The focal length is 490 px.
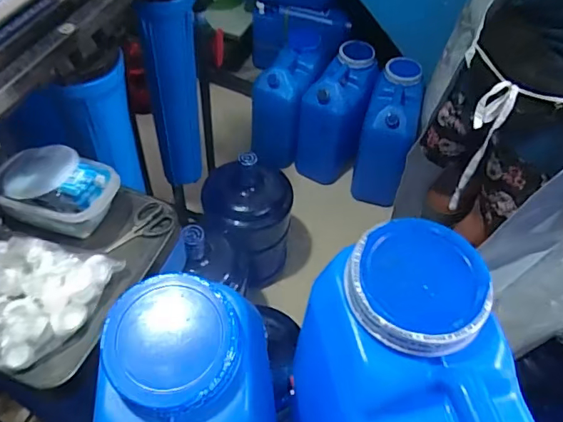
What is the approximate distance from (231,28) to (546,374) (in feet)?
5.735

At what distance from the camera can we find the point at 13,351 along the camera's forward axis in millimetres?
597

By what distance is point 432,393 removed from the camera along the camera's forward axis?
39.2 cm

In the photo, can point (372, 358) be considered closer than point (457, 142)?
Yes

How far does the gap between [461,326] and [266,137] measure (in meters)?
1.424

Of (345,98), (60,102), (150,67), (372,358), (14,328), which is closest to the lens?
(372,358)

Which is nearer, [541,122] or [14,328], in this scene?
[14,328]

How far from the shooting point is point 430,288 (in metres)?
0.416

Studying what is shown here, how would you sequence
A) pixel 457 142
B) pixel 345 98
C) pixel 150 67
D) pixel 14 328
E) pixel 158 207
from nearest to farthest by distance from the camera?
pixel 14 328 < pixel 158 207 < pixel 150 67 < pixel 457 142 < pixel 345 98

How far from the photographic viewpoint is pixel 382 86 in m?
1.652

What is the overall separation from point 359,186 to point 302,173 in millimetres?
224

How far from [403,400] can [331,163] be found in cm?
138.8

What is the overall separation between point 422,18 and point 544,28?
0.925m

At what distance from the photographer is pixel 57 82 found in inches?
25.93

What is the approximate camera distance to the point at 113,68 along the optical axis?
720mm

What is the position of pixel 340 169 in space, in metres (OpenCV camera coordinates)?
(0.211, -0.150, 1.754)

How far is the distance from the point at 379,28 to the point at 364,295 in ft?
5.477

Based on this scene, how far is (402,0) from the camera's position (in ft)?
5.624

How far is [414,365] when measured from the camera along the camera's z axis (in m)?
0.409

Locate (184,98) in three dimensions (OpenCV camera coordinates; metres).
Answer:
(-0.207, -0.239, 1.034)

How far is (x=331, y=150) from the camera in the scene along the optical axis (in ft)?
5.595

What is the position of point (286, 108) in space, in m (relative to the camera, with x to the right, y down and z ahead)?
(0.016, -0.347, 1.654)

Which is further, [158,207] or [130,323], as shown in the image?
[158,207]
